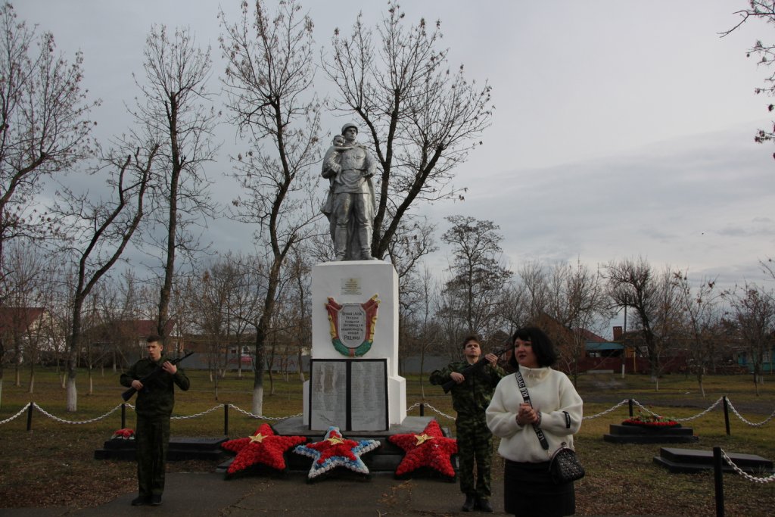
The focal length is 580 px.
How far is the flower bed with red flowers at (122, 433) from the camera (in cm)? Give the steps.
Edges: (111, 436), (134, 436)
Actual size ~ 33.8 cm
Size in pixels = 134 - 111 = 23 px
Depth = focal length * actual size / size in pixels = 580 * 33.8 / 23 = 852.3 cm
